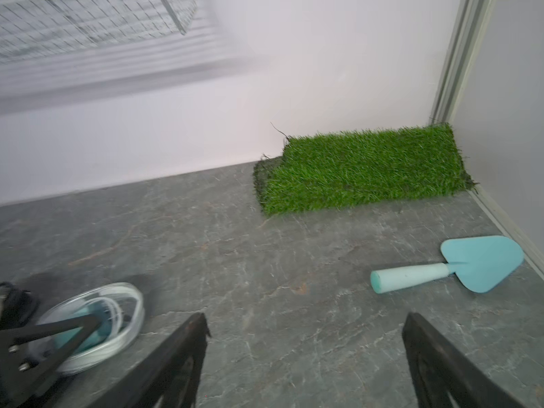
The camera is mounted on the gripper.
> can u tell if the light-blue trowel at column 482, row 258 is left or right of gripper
Easy: right.
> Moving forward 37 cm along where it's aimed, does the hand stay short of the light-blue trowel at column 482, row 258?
nope
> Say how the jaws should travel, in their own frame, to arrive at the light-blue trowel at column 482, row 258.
Move 23.8 cm right, 11.7 cm down and 18.0 cm forward.
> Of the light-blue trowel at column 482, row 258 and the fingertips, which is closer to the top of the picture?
The light-blue trowel at column 482, row 258 is nearer the top of the picture than the fingertips.
